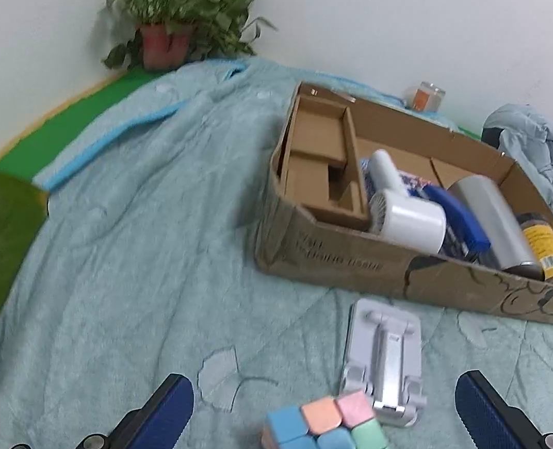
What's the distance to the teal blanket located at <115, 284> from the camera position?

248mm

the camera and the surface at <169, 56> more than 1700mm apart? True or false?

false

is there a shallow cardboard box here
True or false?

true

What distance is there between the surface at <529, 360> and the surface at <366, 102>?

461mm

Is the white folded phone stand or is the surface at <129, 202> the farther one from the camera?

the surface at <129, 202>

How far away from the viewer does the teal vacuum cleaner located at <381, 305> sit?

not in view

